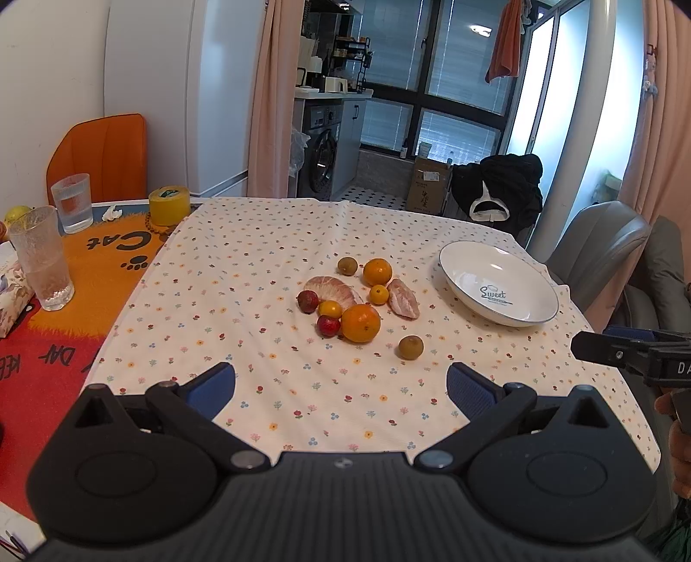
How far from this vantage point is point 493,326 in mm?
411

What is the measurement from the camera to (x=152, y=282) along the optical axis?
375mm

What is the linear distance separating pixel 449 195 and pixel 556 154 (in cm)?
61.2

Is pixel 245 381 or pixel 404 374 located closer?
pixel 245 381

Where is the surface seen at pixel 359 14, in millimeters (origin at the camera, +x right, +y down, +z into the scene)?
(146, -2440, 2067)

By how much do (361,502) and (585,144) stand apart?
1565mm

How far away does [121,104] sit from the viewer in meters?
0.843

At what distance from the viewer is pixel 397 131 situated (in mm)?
2710

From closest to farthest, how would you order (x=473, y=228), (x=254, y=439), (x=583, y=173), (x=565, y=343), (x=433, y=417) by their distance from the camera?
1. (x=254, y=439)
2. (x=433, y=417)
3. (x=565, y=343)
4. (x=473, y=228)
5. (x=583, y=173)

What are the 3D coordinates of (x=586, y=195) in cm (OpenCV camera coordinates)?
(111.9, -43.3, 111.6)

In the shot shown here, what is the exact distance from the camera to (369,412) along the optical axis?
0.936ft

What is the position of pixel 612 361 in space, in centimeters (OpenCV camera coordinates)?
(16.8, 4.5, 14.4)

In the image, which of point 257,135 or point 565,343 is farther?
point 257,135

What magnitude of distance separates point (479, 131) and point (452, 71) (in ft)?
1.980

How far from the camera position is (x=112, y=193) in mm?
871

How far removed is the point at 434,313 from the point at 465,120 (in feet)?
8.880

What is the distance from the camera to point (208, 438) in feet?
0.212

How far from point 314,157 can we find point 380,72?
4.710ft

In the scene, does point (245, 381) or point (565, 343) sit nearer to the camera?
point (245, 381)

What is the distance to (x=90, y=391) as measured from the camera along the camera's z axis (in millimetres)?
70

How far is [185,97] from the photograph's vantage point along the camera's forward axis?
807mm

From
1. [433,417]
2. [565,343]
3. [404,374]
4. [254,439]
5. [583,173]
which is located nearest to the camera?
[254,439]

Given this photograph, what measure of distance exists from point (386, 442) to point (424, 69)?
2.983 meters
